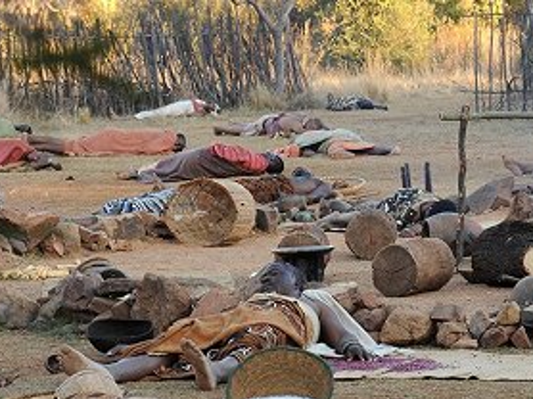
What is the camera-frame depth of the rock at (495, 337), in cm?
1110.2
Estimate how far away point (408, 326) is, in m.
11.219
